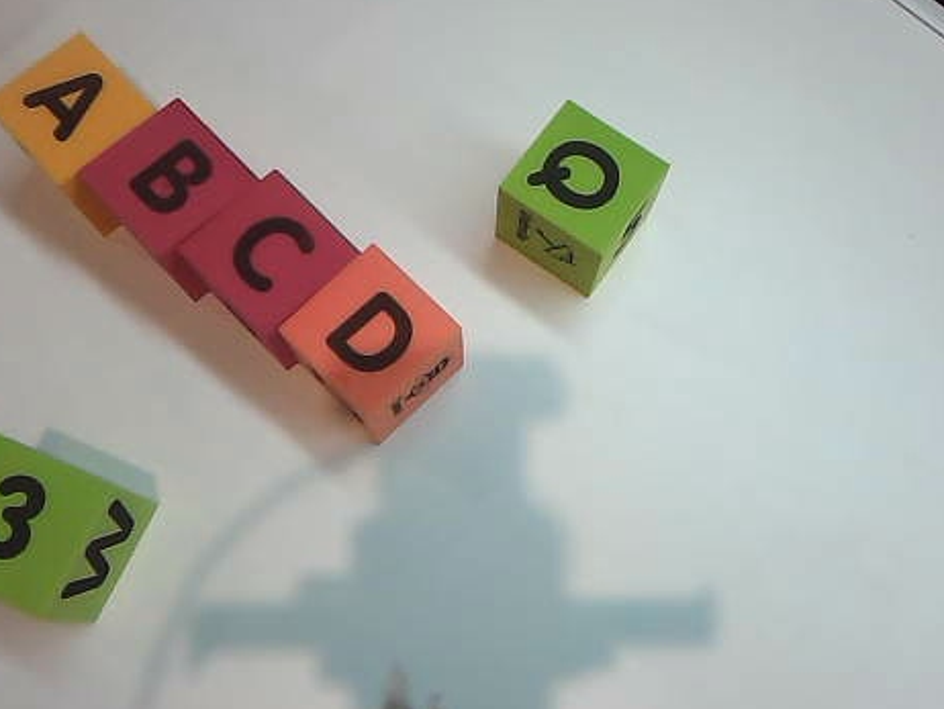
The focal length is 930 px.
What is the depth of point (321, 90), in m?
0.44
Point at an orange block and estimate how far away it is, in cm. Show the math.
Position in the image: (383, 346)
Edge pixels: (327, 387), (425, 294)
Apparent span = √((425 − 327)² + (387 − 294)²) = 135 px
True span ≈ 5.2 cm
Distance = focal length × true span ÷ apparent span = 930 × 5.2 ÷ 135 = 35.8 cm
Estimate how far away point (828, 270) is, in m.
0.42
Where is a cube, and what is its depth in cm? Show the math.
Position in the image: (579, 193)
Edge pixels: (533, 261), (618, 133)
Apparent span = √((618 − 533)² + (261 − 133)²) = 154 px
True span ≈ 6.6 cm
Distance = focal length × true span ÷ apparent span = 930 × 6.6 ÷ 154 = 39.9 cm
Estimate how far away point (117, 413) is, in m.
0.39
